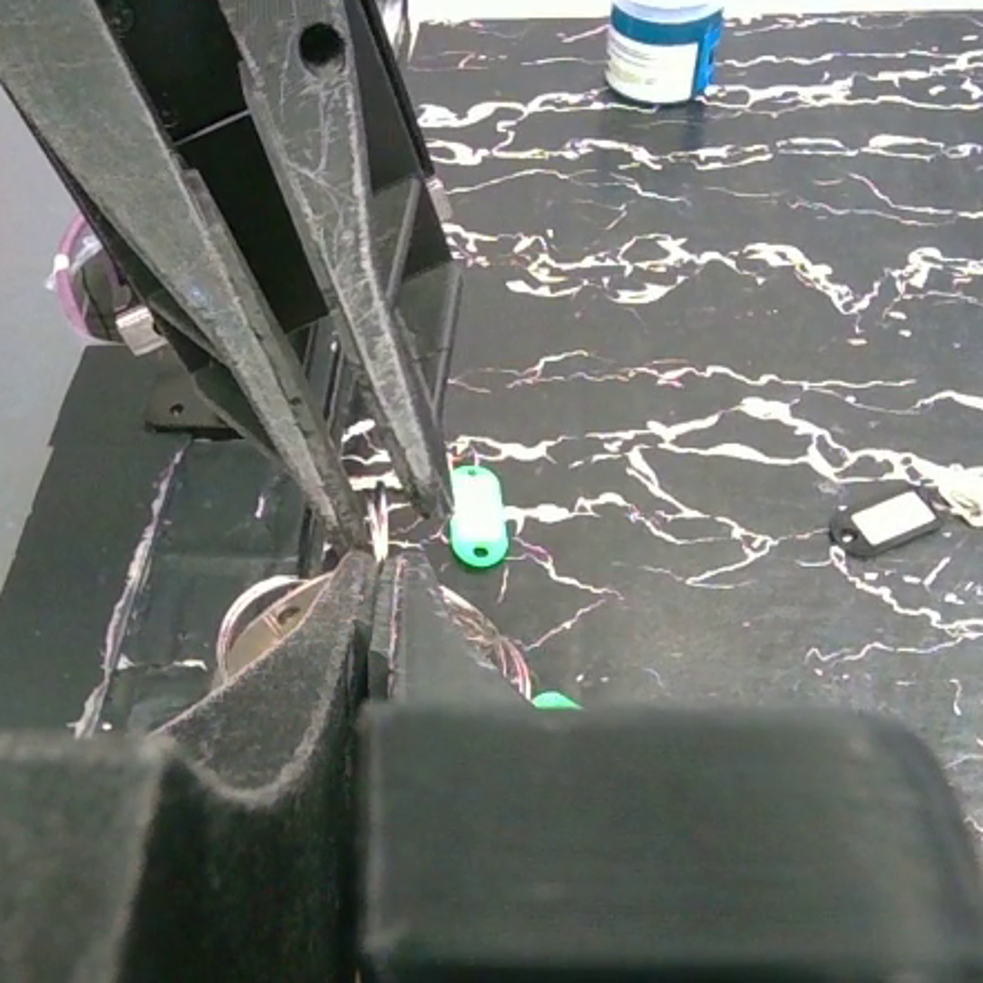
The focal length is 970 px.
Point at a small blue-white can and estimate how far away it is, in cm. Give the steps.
Pixel: (669, 14)
Endpoints: (612, 17), (720, 35)
Span in the image = sqrt((720 - 612)**2 + (35 - 17)**2) = 109 px
Physical span ~ 6.2 cm
Distance = focal length * physical span / span in the image = 970 * 6.2 / 109 = 55.2 cm
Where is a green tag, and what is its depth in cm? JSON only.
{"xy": [480, 520], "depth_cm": 38.9}
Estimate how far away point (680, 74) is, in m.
0.56
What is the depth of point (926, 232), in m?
0.49
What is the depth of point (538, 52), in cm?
62.4
